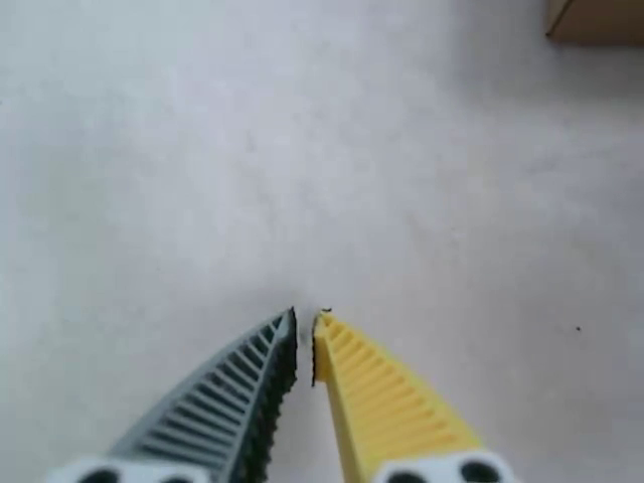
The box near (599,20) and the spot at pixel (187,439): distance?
17.8 cm

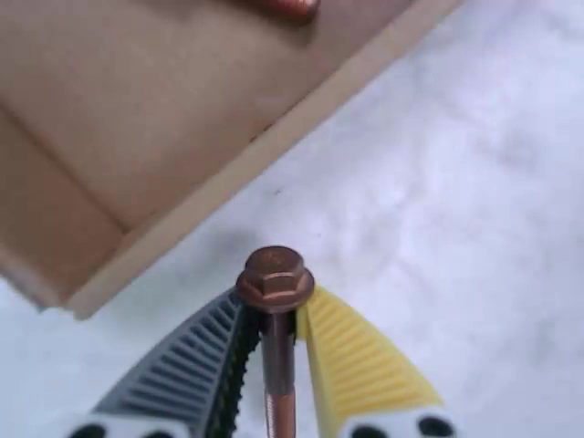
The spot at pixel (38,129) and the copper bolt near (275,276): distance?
11.1 cm

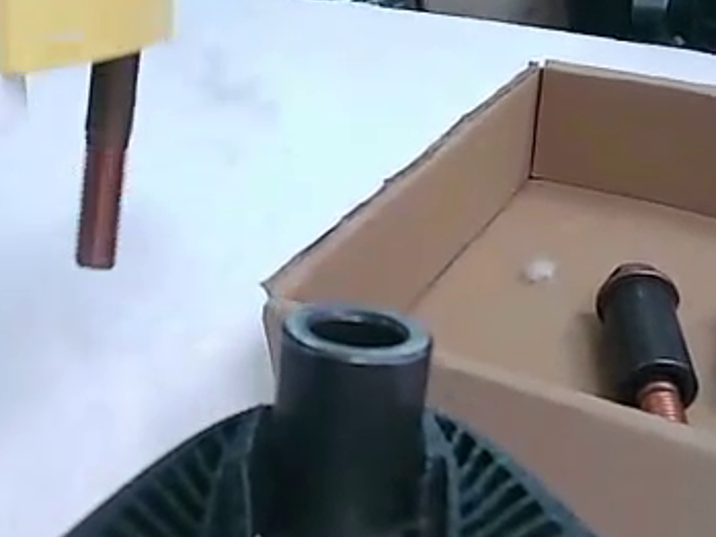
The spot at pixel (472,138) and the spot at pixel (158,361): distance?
11.0 cm

